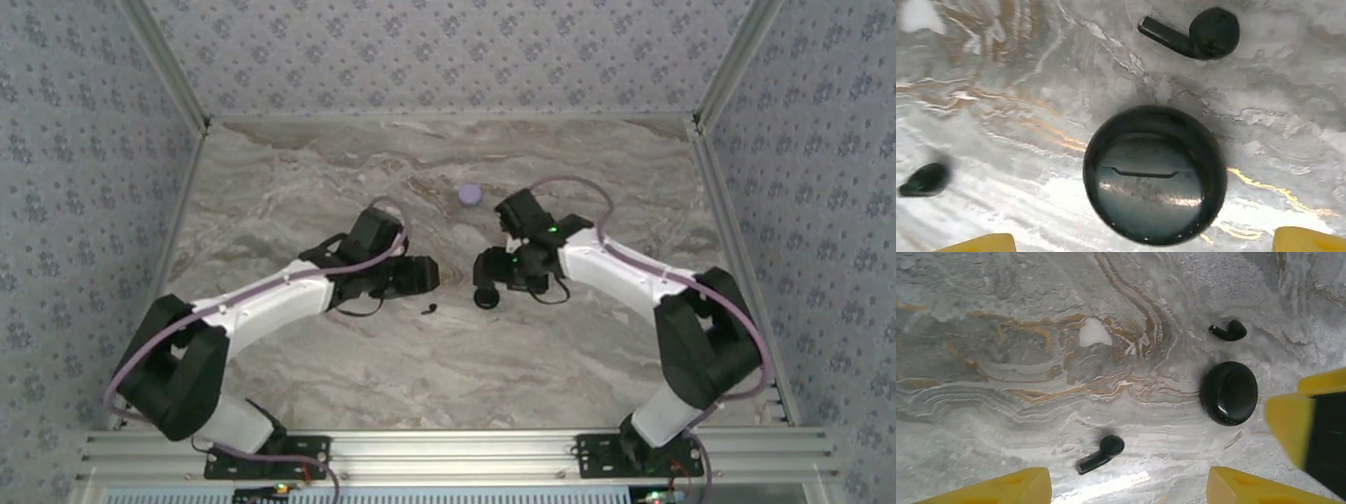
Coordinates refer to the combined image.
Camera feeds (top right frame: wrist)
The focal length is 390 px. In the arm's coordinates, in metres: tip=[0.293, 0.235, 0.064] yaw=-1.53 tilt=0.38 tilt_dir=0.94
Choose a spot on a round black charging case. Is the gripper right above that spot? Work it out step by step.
Round black charging case: at (1156, 173)
Where the gripper would land: (1173, 192)
Offset right in the picture ≈ -0.006 m
Offset up in the picture ≈ 0.006 m
Picture right, in the arm's axes = (cos(yaw), sin(yaw)) = (cos(-1.53), sin(-1.53)) = (0.041, -0.999)
Picture up, in the arm's axes = (-sin(yaw), cos(yaw)) = (0.999, 0.041)
Move = offset right × picture right + offset up × picture up = -0.006 × (0.041, -0.999) + 0.006 × (0.999, 0.041) = (0.006, 0.006) m
Target = tip + move = (0.293, 0.235) + (0.006, 0.006) = (0.299, 0.241) m
Distance to move = √(0.006² + 0.006²) = 0.008 m
Lined up (within 0.02 m)? 0.008 < 0.02, so yes
